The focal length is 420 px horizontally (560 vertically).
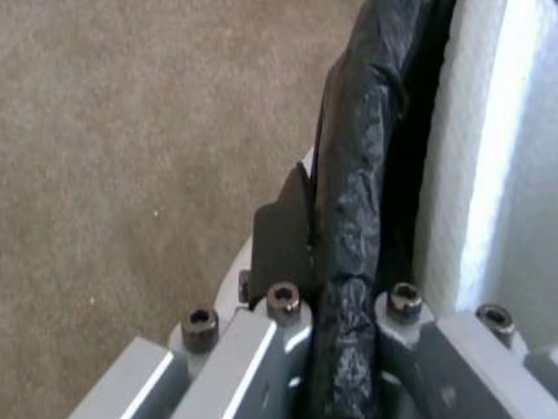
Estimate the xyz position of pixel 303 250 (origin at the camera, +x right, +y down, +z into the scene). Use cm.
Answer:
(0.6, 0.8, 10.8)

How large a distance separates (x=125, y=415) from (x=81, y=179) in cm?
45.0

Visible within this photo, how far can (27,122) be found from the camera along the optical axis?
47.9cm

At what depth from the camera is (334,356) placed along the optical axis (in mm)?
91

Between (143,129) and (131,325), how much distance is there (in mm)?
182

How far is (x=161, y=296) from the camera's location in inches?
17.82

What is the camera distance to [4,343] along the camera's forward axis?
399mm

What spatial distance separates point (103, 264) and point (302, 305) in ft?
1.307

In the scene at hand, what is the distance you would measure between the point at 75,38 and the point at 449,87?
1.747ft

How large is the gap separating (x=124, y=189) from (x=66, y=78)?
137 mm

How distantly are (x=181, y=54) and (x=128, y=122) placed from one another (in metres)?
0.110

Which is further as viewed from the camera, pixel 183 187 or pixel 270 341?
pixel 183 187

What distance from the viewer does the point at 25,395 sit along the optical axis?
0.389 m

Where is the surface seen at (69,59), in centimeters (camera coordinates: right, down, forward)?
(-26.4, -14.2, 52.0)

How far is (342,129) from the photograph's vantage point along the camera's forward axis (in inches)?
4.35

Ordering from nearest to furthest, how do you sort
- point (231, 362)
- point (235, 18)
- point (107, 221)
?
point (231, 362) → point (107, 221) → point (235, 18)

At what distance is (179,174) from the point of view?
50.7cm

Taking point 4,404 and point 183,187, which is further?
point 183,187

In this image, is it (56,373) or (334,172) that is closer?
(334,172)

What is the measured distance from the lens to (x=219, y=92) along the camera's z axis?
0.563 m

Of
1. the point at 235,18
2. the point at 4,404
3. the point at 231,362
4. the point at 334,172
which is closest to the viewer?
the point at 231,362

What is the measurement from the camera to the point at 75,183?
1.540 ft

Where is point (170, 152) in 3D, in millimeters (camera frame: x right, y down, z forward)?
(-134, -53, 514)
